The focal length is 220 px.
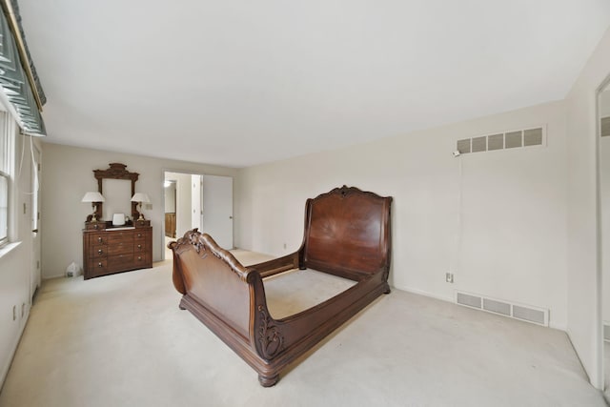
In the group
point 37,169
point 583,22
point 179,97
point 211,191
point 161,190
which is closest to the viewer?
point 583,22

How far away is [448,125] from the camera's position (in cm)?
273

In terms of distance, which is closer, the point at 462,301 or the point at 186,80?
the point at 186,80

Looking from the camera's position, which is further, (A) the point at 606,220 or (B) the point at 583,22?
(A) the point at 606,220

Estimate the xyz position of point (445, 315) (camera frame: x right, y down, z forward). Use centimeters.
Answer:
(151, 120, 238)

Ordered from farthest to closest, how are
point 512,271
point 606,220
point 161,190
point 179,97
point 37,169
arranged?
point 161,190 > point 37,169 > point 512,271 > point 179,97 > point 606,220

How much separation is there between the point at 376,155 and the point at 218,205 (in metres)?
3.96

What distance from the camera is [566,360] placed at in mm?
1684

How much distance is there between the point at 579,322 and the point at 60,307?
16.2 feet

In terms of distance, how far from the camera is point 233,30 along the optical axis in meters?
1.22

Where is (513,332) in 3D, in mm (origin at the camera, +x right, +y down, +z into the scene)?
(1937, 1197, 2064)

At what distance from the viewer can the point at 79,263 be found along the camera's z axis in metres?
3.65

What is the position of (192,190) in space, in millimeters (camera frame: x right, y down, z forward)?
(-2969, -351, 5836)

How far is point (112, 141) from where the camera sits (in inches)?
130

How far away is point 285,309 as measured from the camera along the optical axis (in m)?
2.47

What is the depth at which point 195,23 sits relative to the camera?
1166mm

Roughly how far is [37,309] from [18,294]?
2.28 feet

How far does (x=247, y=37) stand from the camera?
1264 mm

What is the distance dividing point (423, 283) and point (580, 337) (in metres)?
1.33

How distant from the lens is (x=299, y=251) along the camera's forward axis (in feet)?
12.8

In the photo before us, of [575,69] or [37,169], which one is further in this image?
[37,169]

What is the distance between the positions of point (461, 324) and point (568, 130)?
2.06m

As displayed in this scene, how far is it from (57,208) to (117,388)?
3589mm
